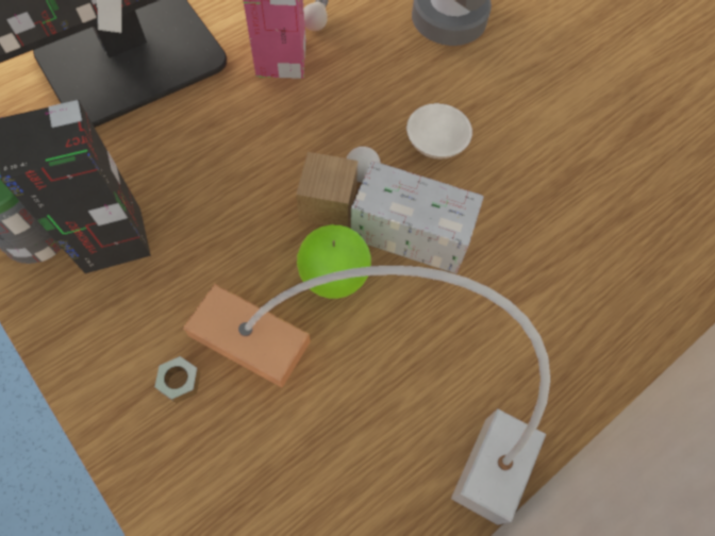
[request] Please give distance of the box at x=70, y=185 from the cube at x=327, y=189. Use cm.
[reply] 25.9 cm
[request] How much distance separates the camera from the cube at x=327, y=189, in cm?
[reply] 68.1 cm
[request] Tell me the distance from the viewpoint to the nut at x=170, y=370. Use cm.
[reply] 63.5 cm
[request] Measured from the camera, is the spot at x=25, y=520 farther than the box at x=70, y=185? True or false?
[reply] True
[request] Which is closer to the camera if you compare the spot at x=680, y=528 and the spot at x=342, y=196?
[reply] The spot at x=680, y=528
